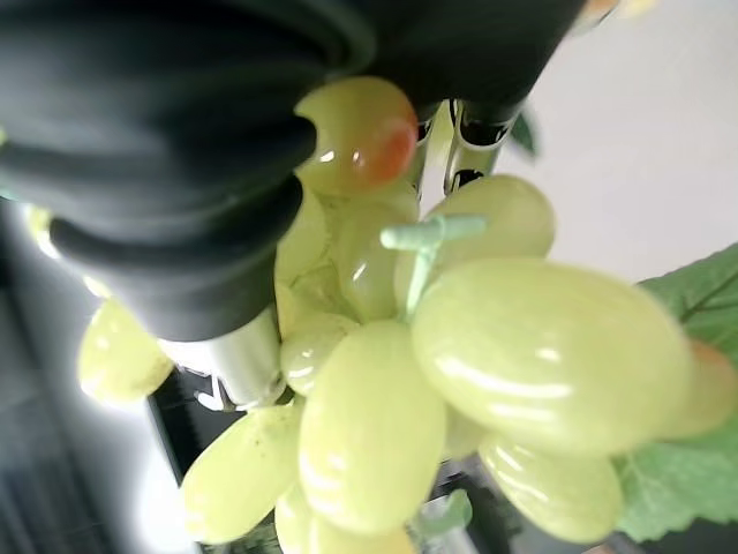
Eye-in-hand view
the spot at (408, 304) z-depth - 8.3 centimetres
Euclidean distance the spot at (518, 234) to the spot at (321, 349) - 5.6 centimetres
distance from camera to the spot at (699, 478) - 7.0 centimetres
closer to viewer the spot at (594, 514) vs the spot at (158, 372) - The spot at (594, 514)
